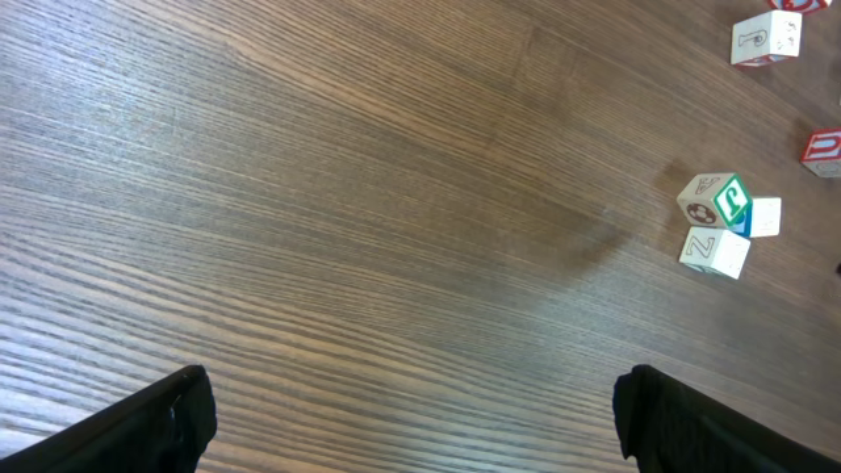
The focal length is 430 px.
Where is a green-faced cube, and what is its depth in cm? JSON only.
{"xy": [714, 201], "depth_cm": 30.2}
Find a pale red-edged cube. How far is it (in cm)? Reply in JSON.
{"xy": [821, 153], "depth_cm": 35.6}
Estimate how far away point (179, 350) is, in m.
0.234
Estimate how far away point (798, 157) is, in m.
0.365
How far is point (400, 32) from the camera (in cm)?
25.4
